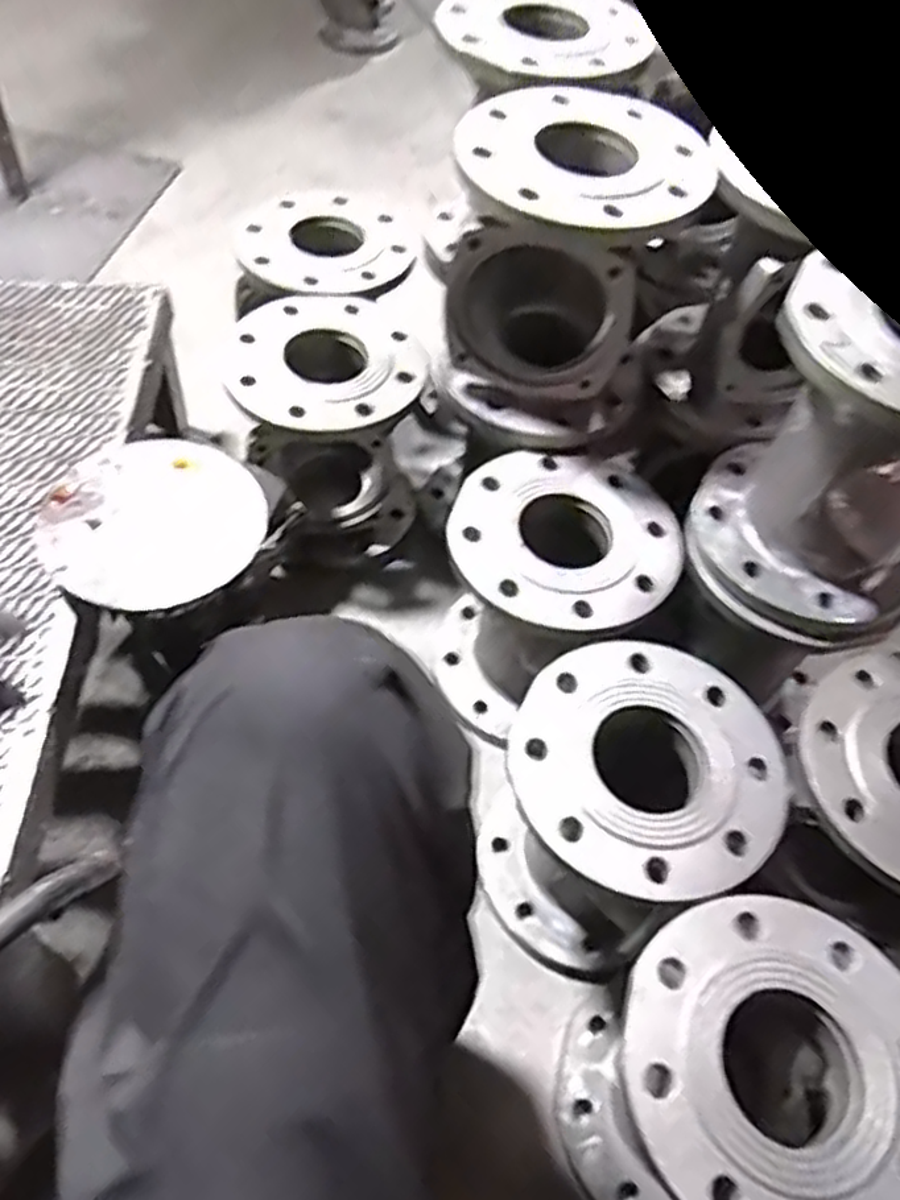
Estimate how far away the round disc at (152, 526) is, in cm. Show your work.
Opposite edges: (36, 526), (268, 526)
Actual size ≈ 18.2 cm
Size in the image = 268 - 36 = 232 px
Focal length ≈ 860 px
Distance = focal length · actual size / size in the image = 860 · 18.2 / 232 = 67.5 cm
